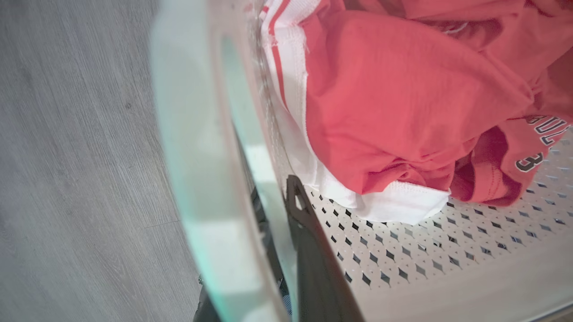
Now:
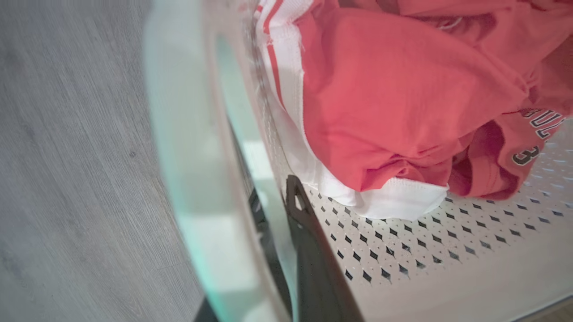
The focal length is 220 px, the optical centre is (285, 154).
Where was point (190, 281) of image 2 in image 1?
[176, 242]
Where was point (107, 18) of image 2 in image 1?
out of view
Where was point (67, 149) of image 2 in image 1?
[63, 96]
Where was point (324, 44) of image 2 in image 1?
moved
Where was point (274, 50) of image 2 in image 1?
moved
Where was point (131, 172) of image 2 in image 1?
[125, 124]
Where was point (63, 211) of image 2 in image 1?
[54, 160]
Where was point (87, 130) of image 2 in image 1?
[85, 78]
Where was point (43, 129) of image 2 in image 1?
[41, 73]
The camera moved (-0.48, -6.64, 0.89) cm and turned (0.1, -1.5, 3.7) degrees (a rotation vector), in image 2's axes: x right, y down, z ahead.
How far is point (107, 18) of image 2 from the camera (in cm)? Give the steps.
Same point in image 1: out of view, so can't triangulate
Estimated depth ≈ 31.8 cm
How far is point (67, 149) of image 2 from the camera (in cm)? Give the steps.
Same point in image 1: (63, 96)
Lens distortion: too large to triangulate
Estimated depth ≈ 35.9 cm
